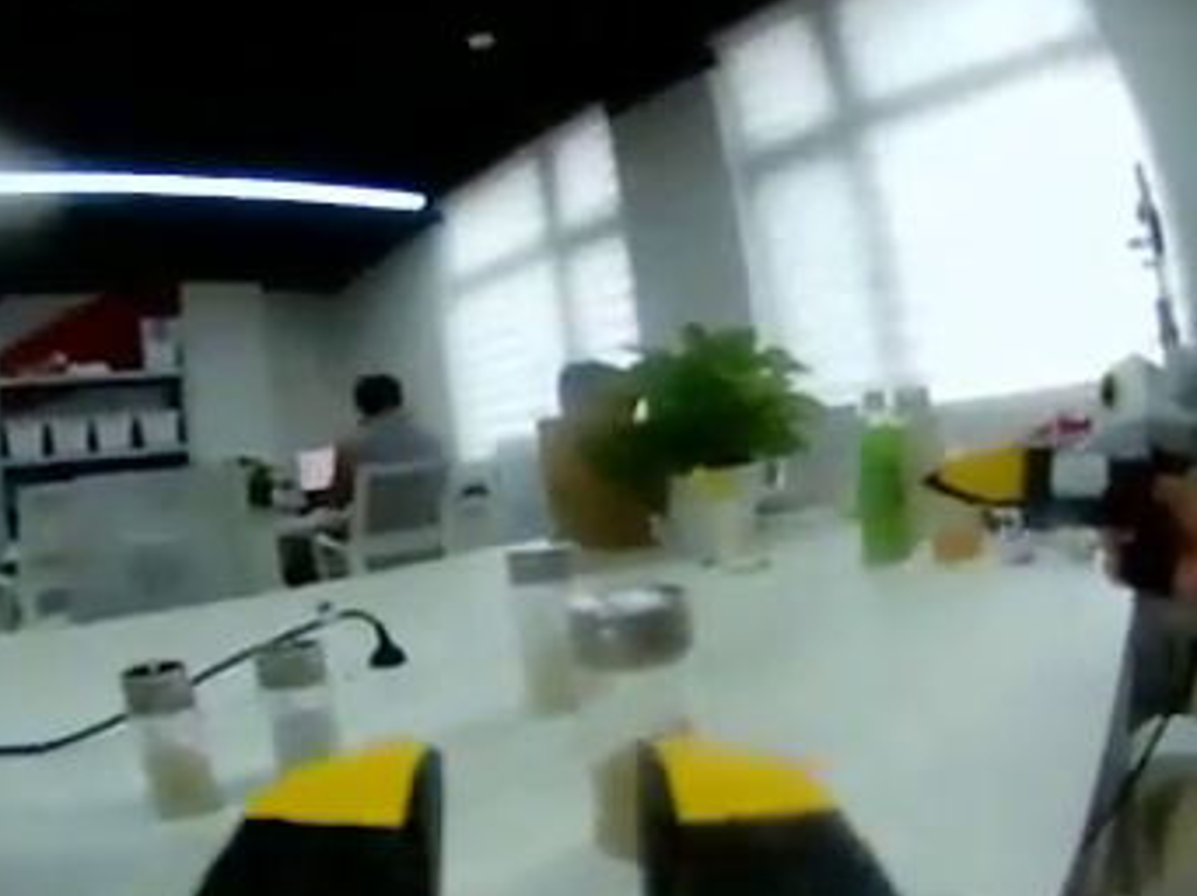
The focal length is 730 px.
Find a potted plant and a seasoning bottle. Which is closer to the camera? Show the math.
Potted plant: at (722, 407), depth ≈ 112.6 cm
Seasoning bottle: at (631, 635), depth ≈ 29.8 cm
Compare the depths: 29.8 < 112.6
Answer: seasoning bottle
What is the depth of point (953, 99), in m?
2.19
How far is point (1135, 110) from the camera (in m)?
1.66
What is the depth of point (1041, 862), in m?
0.20
